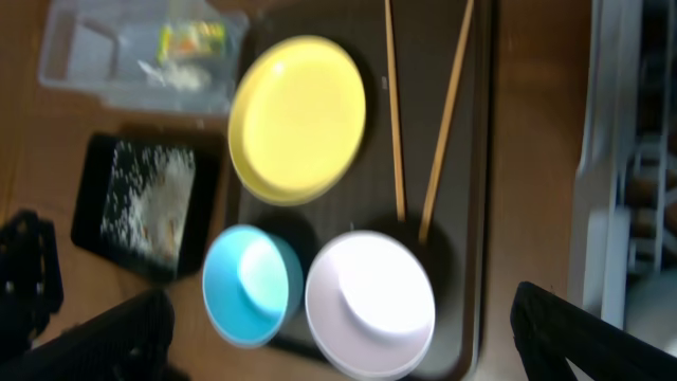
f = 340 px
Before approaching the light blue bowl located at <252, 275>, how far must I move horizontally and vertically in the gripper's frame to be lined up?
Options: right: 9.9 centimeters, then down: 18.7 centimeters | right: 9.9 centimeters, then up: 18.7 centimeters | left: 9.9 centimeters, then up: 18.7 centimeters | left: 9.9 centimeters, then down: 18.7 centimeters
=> left: 9.9 centimeters, then down: 18.7 centimeters
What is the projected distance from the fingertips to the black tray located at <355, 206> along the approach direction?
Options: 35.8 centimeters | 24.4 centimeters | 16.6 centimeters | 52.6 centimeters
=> 24.4 centimeters
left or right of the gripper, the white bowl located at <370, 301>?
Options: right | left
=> right
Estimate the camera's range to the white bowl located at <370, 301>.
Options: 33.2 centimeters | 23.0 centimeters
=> 33.2 centimeters
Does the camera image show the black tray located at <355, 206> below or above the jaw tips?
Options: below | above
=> above
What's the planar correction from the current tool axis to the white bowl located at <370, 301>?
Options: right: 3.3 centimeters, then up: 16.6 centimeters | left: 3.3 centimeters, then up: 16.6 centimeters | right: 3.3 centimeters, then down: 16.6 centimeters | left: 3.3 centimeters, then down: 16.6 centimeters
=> right: 3.3 centimeters, then down: 16.6 centimeters
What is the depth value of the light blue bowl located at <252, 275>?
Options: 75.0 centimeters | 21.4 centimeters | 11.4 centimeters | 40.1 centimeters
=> 40.1 centimeters
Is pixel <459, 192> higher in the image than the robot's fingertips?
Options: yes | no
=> yes
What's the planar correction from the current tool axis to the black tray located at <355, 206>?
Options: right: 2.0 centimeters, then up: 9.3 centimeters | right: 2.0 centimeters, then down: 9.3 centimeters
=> right: 2.0 centimeters, then down: 9.3 centimeters
